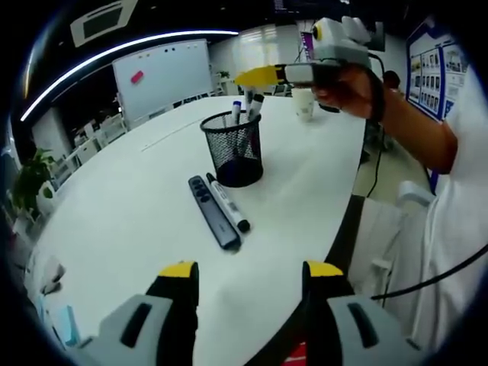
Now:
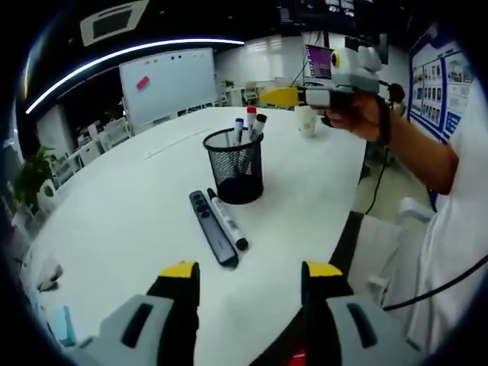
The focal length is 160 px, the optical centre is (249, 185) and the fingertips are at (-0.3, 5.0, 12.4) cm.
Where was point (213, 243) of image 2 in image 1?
[214, 227]
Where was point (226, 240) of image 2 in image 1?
[227, 223]
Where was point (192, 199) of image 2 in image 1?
[191, 184]
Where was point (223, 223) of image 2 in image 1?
[224, 205]
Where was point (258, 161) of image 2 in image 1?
[256, 142]
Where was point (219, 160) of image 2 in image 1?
[218, 142]
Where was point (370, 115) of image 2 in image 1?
[360, 90]
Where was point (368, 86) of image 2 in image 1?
[356, 58]
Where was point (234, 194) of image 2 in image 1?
[233, 178]
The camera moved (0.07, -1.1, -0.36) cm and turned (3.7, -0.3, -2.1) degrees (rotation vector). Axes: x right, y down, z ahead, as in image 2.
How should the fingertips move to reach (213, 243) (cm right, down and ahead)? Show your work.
Match in image 1: (214, 227)
Lens distortion: small
Corrected for the turn = (214, 227) rotated by (-3.7, 0.3, 2.1) degrees = (212, 237)
Shift in y = 237 - 243 = -6 px, too small to triangulate
Depth ~ 18.2 cm
Right of the camera ~ -4.4 cm
Down from the camera ~ 7.0 cm
Offset = (right, down, depth) - fingertips = (-4.4, 7.0, 18.2) - (-0.3, 5.0, 12.4) = (-4.1, 2.0, 5.8) cm
Would closing now pinch that exact spot? no
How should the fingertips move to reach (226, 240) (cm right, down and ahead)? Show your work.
Match in image 1: (227, 223)
Lens distortion: small
Corrected for the turn = (227, 223) rotated by (-3.7, 0.3, 2.1) degrees = (226, 233)
Shift in y = 233 - 240 = -7 px, too small to triangulate
Depth ~ 18.5 cm
Right of the camera ~ -2.8 cm
Down from the camera ~ 6.7 cm
Offset = (right, down, depth) - fingertips = (-2.8, 6.7, 18.5) - (-0.3, 5.0, 12.4) = (-2.5, 1.7, 6.1) cm
Would closing now pinch that exact spot? no
